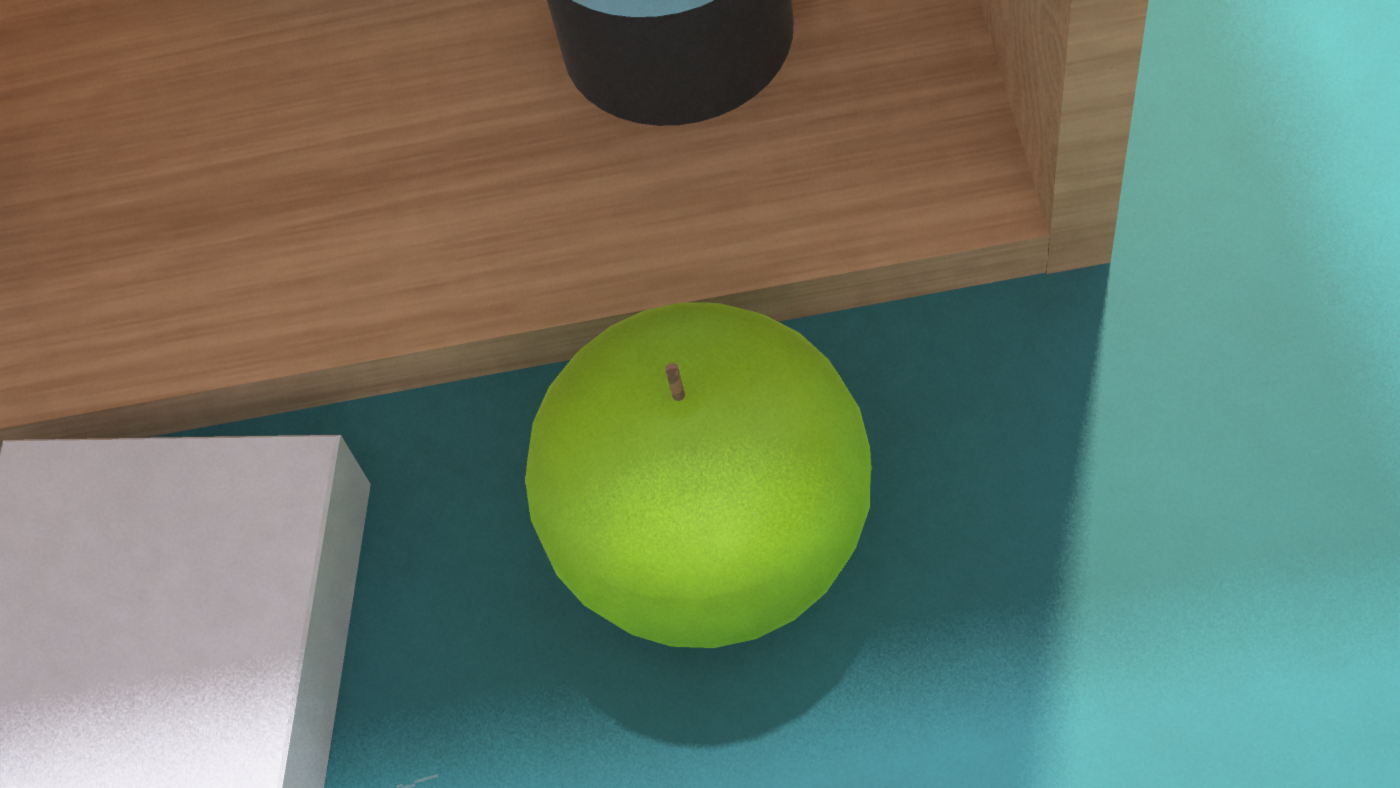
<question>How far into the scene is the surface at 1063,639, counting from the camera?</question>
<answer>0.381 meters or so.</answer>
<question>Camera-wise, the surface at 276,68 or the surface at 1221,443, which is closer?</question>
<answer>The closer one is the surface at 1221,443.</answer>
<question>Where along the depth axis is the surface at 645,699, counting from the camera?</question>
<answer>It's roughly 0.385 meters from the lens.</answer>
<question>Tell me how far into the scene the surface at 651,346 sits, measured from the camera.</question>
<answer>It's about 0.353 meters away.</answer>
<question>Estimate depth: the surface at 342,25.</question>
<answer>About 0.473 meters from the camera.</answer>
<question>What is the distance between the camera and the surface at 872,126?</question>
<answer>Around 0.436 meters.</answer>
